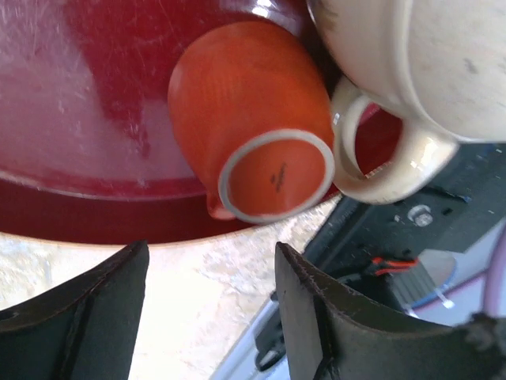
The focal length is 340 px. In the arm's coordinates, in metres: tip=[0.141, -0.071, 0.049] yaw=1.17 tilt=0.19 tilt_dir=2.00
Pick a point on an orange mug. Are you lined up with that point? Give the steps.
Orange mug: pixel (251, 119)
Going straight down, the gripper lands at: (205, 195)
Offset right in the picture ≈ 0.013 m
Offset up in the picture ≈ 0.065 m
Picture right, in the arm's axes = (cos(yaw), sin(yaw)) = (cos(1.17), sin(1.17)) = (0.390, 0.921)
Picture up, in the arm's axes = (-sin(yaw), cos(yaw)) = (-0.921, 0.390)
Move = offset right × picture right + offset up × picture up = 0.013 × (0.390, 0.921) + 0.065 × (-0.921, 0.390) = (-0.055, 0.037) m
New position = tip + move = (0.141, -0.071) + (-0.055, 0.037) = (0.086, -0.034) m
Length of the move = √((-0.055)² + 0.037²) = 0.066 m
Lined up (within 0.02 m)? 0.066 ≥ 0.02, so no
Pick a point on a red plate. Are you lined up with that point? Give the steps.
Red plate: pixel (30, 79)
Going straight down, the gripper lands at: (205, 195)
Offset right in the picture ≈ -0.064 m
Offset up in the picture ≈ 0.064 m
Picture right, in the arm's axes = (cos(yaw), sin(yaw)) = (cos(1.17), sin(1.17)) = (0.390, 0.921)
Picture up, in the arm's axes = (-sin(yaw), cos(yaw)) = (-0.921, 0.390)
Move = offset right × picture right + offset up × picture up = -0.064 × (0.390, 0.921) + 0.064 × (-0.921, 0.390) = (-0.084, -0.034) m
New position = tip + move = (0.141, -0.071) + (-0.084, -0.034) = (0.057, -0.105) m
Length of the move = √((-0.084)² + (-0.034)²) = 0.091 m
Lined up (within 0.02 m)? 0.091 ≥ 0.02, so no
